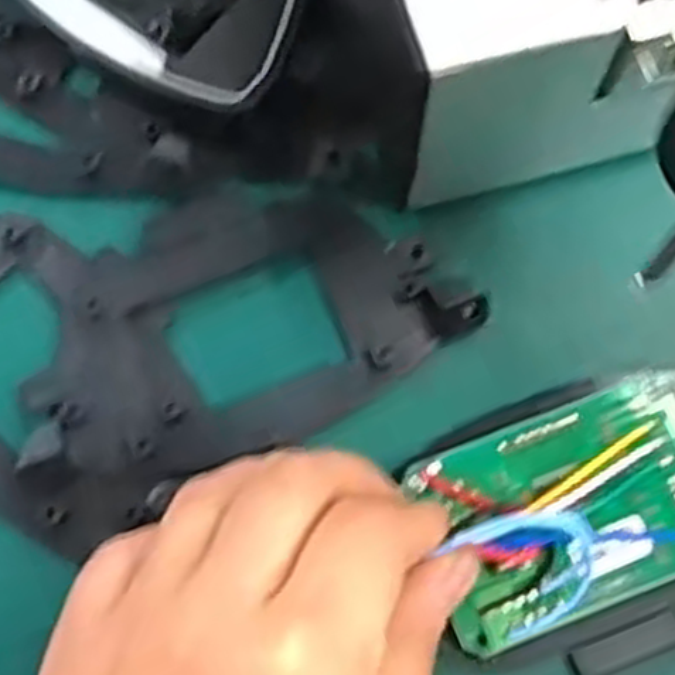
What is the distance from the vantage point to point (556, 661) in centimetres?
27.4

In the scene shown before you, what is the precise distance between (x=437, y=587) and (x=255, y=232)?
110 mm

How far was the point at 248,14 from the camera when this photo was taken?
0.316 meters

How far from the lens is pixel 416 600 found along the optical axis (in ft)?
0.817

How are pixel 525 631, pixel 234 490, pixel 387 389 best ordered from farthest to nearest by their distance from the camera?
pixel 387 389 > pixel 525 631 > pixel 234 490

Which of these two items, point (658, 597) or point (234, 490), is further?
point (658, 597)

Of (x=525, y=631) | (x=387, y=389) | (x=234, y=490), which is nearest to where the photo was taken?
(x=234, y=490)

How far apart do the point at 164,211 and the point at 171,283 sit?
22 mm

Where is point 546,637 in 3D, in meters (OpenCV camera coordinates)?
(0.052, 0.074, 0.274)

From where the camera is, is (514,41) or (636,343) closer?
(514,41)

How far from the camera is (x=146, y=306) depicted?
11.67 inches

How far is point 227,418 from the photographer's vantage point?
11.55 inches

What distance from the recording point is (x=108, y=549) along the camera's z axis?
25.0 cm

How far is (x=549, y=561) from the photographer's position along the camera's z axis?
27.4 centimetres

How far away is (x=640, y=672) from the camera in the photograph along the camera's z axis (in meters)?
0.275

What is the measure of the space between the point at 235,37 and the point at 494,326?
0.367ft

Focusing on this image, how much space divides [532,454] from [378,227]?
7.5 centimetres

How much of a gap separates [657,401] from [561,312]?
0.114 ft

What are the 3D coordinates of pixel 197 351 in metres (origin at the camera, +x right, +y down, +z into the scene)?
(-0.038, 0.004, 0.296)

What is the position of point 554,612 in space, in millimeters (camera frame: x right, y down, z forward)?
(53, 67, 269)

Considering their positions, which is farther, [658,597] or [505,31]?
[658,597]

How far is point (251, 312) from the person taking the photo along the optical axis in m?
0.300

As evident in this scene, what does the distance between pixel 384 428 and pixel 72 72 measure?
14.0 cm
